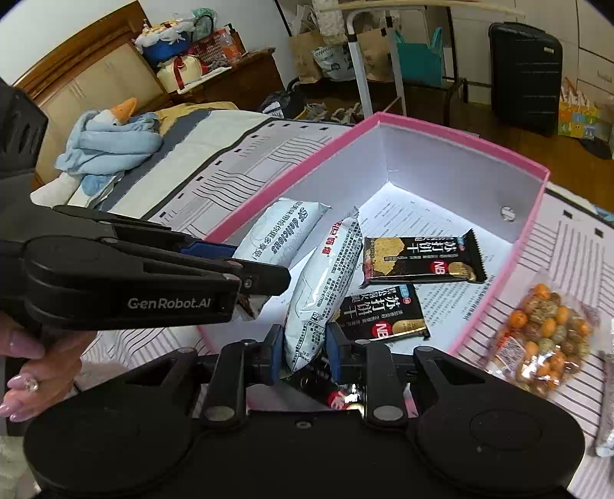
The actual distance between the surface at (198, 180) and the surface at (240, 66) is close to 29 inches.
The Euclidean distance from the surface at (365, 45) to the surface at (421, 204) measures 47 inches.
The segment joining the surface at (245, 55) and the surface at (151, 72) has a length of 16 inches.
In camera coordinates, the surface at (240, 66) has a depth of 36 inches.
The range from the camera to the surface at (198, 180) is 21 inches.
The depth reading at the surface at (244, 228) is 10 inches.
